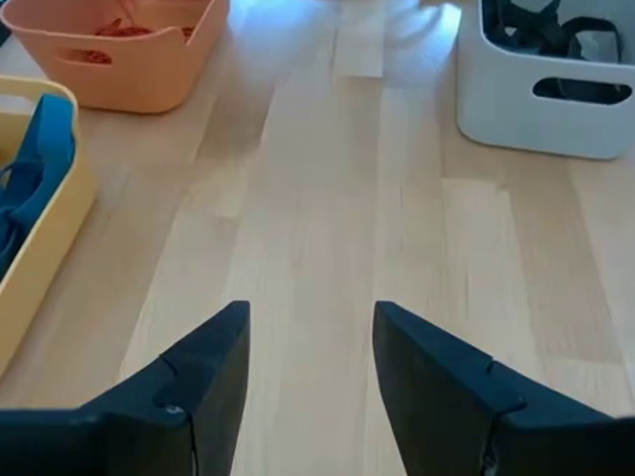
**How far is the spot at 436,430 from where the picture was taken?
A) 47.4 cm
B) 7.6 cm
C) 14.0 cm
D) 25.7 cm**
B) 7.6 cm

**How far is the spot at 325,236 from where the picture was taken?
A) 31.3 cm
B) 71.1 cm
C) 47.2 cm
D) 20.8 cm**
A) 31.3 cm

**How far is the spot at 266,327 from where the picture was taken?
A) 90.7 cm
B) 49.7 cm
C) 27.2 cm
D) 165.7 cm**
C) 27.2 cm

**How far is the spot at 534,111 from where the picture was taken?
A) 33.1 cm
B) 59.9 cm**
A) 33.1 cm

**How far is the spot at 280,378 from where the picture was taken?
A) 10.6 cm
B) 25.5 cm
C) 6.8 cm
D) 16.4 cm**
B) 25.5 cm

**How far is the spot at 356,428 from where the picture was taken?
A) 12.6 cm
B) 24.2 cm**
B) 24.2 cm

